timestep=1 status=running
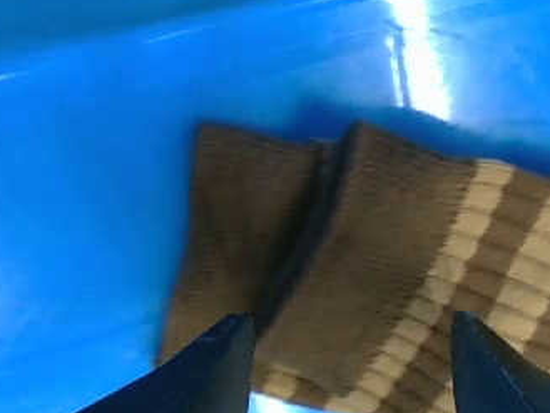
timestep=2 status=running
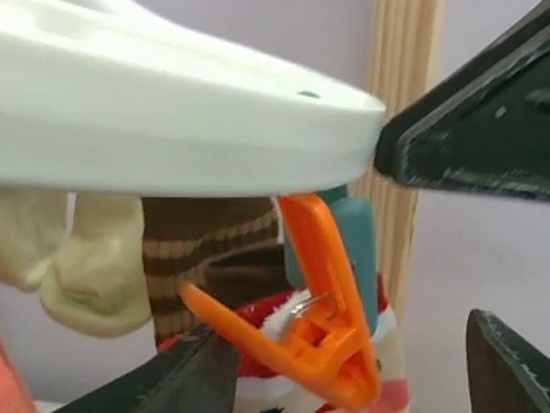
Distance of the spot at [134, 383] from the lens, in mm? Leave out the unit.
103
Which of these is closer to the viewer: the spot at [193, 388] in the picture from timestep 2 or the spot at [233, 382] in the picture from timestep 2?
spot at [193, 388] in the picture from timestep 2
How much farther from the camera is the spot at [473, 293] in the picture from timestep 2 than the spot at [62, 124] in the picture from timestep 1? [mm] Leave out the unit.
440
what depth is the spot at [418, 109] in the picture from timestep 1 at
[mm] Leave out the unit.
160
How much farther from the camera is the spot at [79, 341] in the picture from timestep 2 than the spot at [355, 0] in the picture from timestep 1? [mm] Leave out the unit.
577
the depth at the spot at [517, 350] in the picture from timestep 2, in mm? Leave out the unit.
111
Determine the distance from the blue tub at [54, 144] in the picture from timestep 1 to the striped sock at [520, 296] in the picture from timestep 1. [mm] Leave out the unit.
111
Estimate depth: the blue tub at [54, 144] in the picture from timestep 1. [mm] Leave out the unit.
149
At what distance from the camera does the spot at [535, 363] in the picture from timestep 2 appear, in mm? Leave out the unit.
104
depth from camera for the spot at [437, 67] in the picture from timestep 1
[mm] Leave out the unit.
157
